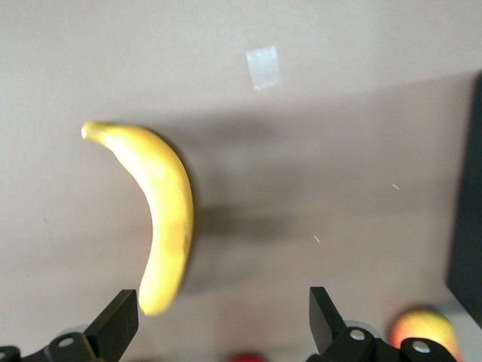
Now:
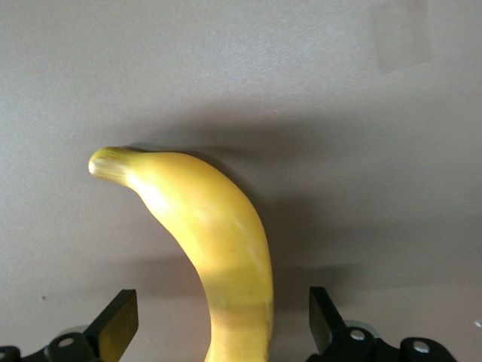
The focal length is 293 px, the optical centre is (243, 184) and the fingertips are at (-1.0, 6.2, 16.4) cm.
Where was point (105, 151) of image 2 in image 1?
[91, 123]
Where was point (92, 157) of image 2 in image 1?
[82, 126]
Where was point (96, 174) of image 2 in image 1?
[85, 138]
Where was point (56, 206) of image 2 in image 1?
[57, 158]
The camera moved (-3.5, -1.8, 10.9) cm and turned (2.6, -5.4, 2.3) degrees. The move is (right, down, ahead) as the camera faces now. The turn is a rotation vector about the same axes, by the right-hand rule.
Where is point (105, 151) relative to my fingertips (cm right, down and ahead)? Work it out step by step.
In image 1: (91, 123)
Lens distortion: small, but there's too little parallax to triangulate reliably
Depth by eye ≈ 14.5 cm
Right of the camera = (x − centre x) × depth / focal length = (105 − 243) × 14.5 / 293 = -6.8 cm
Down from the camera = (y − centre y) × depth / focal length = (151 − 184) × 14.5 / 293 = -1.6 cm
From the fingertips = (right, down, depth) − fingertips = (-6.8, -1.6, 14.5) − (-1.0, 6.2, 16.4) = (-5.8, -7.8, -1.9) cm
Between the fingers? no
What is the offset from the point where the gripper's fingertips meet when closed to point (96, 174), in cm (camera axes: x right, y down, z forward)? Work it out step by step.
In image 1: (85, 138)
Lens distortion: small
Without the rotation = (85, 138) rotated by (-2.6, 5.4, -2.3) degrees = (118, 159)
Shift in x = 118 − 96 = 22 px
Pixels from centre = 118 − 243 = -125 px
Depth = (focal length × move right − pixels from centre × move ahead) / shift = (293 × (-3.5) − (-125) × 10.9) / 22 = (-1025.5 − (-1362.5)) / 22 = 337 / 22 = 15.3 cm
Right of the camera = (x − centre x) × depth / focal length = (96 − 243) × 15.3 / 293 = -7.7 cm
Down from the camera = (y − centre y) × depth / focal length = (174 − 184) × 15.3 / 293 = -0.5 cm
From the fingertips = (right, down, depth) − fingertips = (-7.7, -0.5, 15.3) − (-1.0, 6.2, 16.4) = (-6.7, -6.7, -1.1) cm
Between the fingers? no
